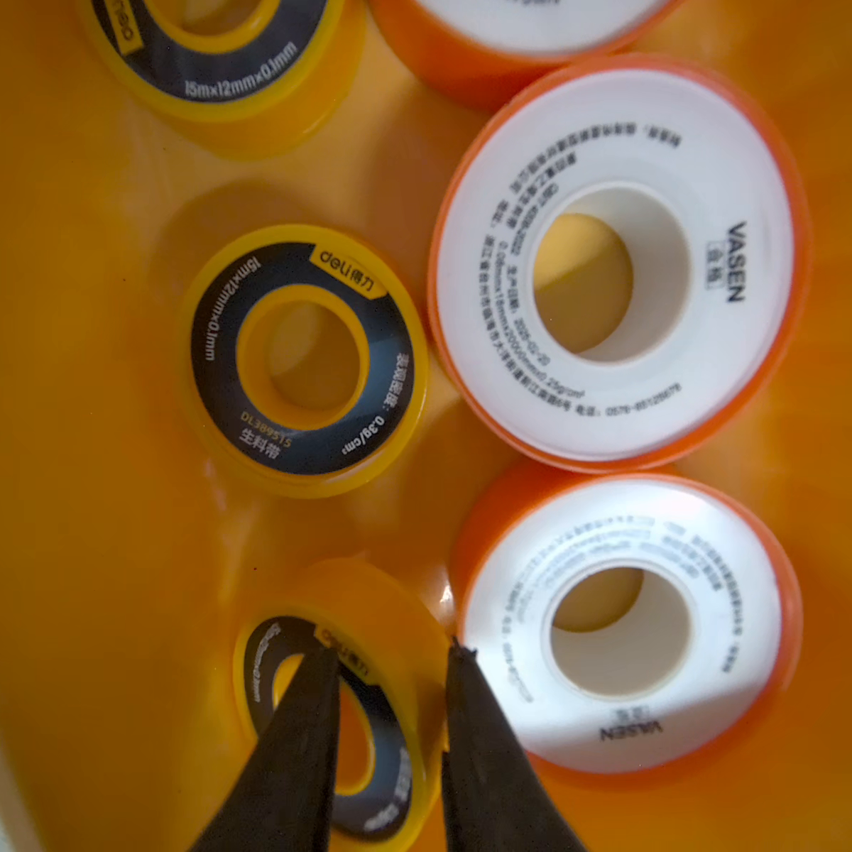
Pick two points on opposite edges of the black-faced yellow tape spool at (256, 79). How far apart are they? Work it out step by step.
Actual size ≈ 4.6 cm
Opposite edges: (121, 79), (353, 79)
Apparent size = 353 − 121 = 232 px
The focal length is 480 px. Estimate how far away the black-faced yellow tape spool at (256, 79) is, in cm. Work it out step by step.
Distance from the camera = focal length × actual size / apparent size = 480 × 4.6 / 232 = 9.5 cm
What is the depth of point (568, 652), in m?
0.111
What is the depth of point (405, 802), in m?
0.078
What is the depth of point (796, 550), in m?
0.107
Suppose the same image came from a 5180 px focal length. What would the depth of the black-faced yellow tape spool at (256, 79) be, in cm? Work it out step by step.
Distance from the camera = focal length × actual size / apparent size = 5180 × 4.6 / 232 = 102.7 cm
